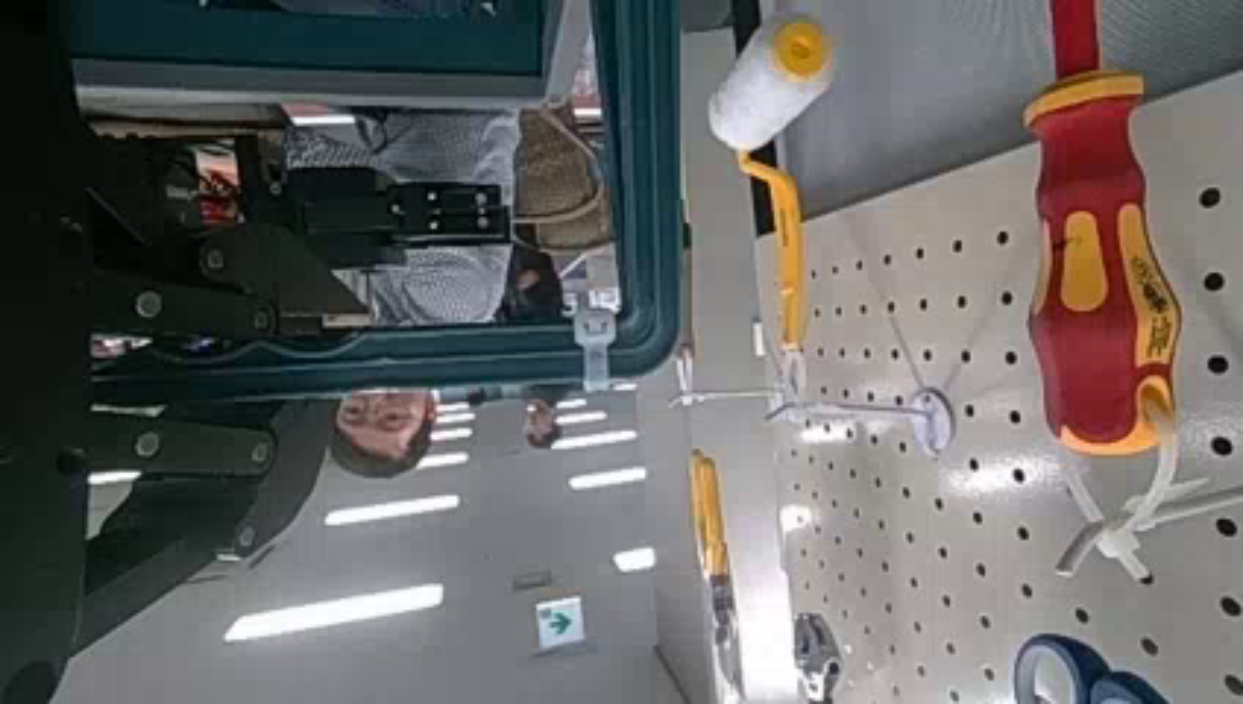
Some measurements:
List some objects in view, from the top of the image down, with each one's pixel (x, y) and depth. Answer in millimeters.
white paint roller: [784, 66]; 288 mm
red yellow screwdriver: [1106, 318]; 159 mm
metal pegboard hook: [930, 415]; 359 mm
yellow handled tool: [707, 514]; 495 mm
green exit sign: [561, 623]; 2991 mm
blue tape roll: [1080, 661]; 190 mm

